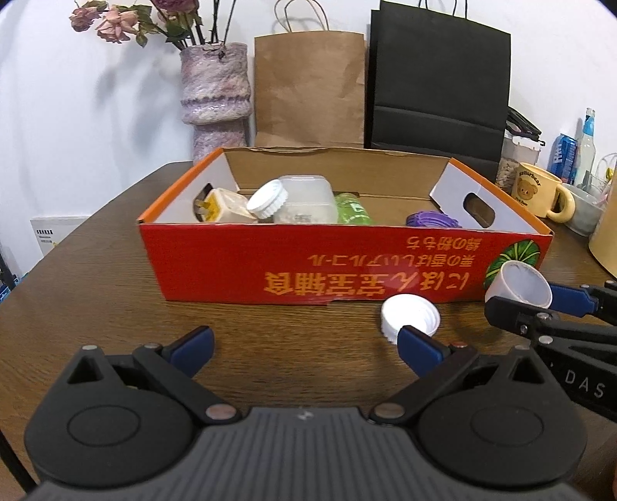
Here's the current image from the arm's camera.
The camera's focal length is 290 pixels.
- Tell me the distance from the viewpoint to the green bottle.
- I'd estimate 28.1 centimeters.
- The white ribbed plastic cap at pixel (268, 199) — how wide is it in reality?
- I'd put it at 3.8 centimeters.
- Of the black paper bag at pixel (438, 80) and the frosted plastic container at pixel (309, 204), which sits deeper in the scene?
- The black paper bag sits farther back.
